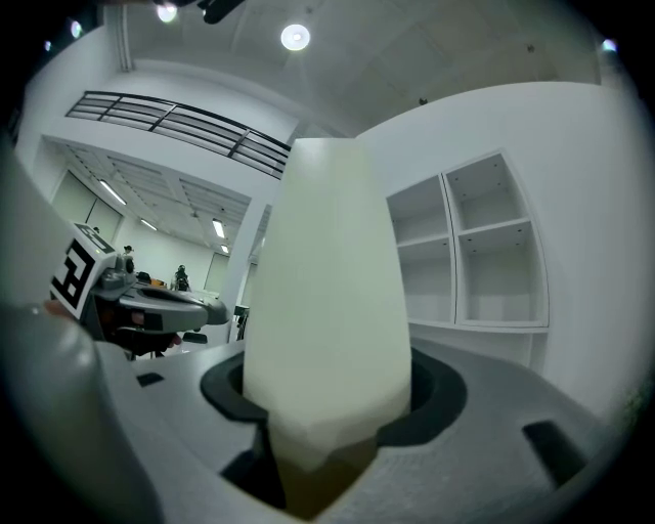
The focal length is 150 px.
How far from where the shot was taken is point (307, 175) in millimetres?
99

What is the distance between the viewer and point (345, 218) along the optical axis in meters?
0.081

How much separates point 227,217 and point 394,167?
3283 mm

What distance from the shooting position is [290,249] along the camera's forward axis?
7.4cm

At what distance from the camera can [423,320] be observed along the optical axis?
1.569 ft

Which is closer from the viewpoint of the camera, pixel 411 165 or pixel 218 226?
pixel 411 165

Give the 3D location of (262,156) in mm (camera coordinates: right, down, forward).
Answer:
(-1106, -1695, 2194)

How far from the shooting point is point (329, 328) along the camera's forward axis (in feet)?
0.185

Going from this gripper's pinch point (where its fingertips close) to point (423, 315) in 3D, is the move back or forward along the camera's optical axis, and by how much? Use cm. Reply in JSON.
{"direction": "forward", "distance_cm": 57.8}

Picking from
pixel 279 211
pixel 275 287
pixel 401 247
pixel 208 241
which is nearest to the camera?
pixel 275 287

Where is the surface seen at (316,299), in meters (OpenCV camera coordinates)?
(-0.005, 0.017, 0.062)

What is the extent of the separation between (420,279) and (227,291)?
185.7 centimetres

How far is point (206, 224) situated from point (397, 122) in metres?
4.528

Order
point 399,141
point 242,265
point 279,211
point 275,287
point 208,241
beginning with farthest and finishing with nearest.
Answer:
point 208,241 > point 242,265 > point 399,141 > point 279,211 > point 275,287

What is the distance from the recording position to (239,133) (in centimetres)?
190.5

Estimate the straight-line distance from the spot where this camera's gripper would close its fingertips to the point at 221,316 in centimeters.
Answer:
124.6

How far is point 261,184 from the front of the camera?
6.332 feet

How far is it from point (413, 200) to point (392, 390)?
924 millimetres

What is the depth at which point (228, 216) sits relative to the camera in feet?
9.570

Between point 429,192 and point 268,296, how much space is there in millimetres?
894

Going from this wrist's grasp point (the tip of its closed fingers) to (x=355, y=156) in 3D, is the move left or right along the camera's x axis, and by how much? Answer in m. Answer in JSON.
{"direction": "right", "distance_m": 0.028}

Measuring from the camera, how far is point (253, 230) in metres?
1.799

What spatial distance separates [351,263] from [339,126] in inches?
170.71

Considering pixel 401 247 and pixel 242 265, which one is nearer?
pixel 401 247

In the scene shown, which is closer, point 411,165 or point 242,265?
point 411,165

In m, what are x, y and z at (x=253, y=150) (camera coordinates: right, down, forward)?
(-1.232, -1.741, 2.081)

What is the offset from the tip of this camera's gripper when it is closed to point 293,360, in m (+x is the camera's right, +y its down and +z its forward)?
(-0.006, -0.014, -0.056)
